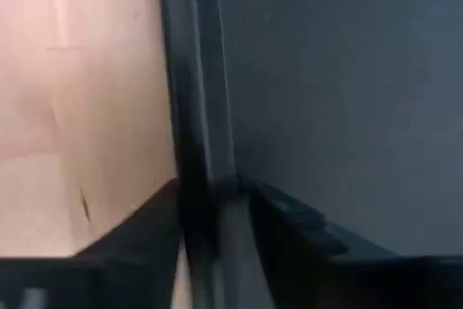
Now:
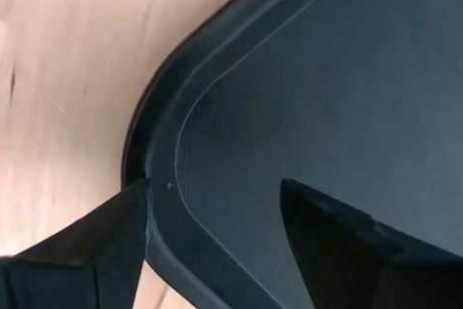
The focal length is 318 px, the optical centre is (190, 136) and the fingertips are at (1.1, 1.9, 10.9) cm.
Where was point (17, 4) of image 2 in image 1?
[59, 130]
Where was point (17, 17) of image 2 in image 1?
[64, 141]
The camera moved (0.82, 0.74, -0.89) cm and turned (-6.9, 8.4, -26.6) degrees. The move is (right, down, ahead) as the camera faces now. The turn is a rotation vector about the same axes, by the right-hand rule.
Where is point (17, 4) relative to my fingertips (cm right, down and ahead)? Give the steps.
Match in image 1: (59, 130)
Lens distortion: small
Without the rotation = (59, 130) rotated by (6.9, -8.4, 26.6) degrees = (26, 16)
Disparity in y = 16 - 4 = 12 px
Pixels from centre = 16 - 136 = -120 px
Depth = (focal length * move down - pixels from centre * move ahead) / disparity = (318 * 0.74 - (-120) * (-0.89)) / 12 = (235.32 - 106.8) / 12 = 128.52 / 12 = 10.7 cm
Right of the camera = (x - centre x) * depth / focal length = (17 - 190) * 10.7 / 318 = -5.8 cm
Down from the camera = (y - centre y) * depth / focal length = (4 - 136) * 10.7 / 318 = -4.4 cm
From the fingertips = (right, down, depth) - fingertips = (-5.8, -4.4, 10.7) - (1.1, 1.9, 10.9) = (-6.9, -6.3, -0.2) cm
Between the fingers? no
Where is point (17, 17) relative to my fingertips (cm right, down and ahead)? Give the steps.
Match in image 1: (64, 141)
Lens distortion: small, but the parallax is too slight for a reliable depth
Estimated depth ≈ 10.2 cm
Right of the camera = (x - centre x) * depth / focal length = (17 - 190) * 10.2 / 318 = -5.5 cm
Down from the camera = (y - centre y) * depth / focal length = (17 - 136) * 10.2 / 318 = -3.8 cm
From the fingertips = (right, down, depth) - fingertips = (-5.5, -3.8, 10.2) - (1.1, 1.9, 10.9) = (-6.6, -5.7, -0.7) cm
Between the fingers? no
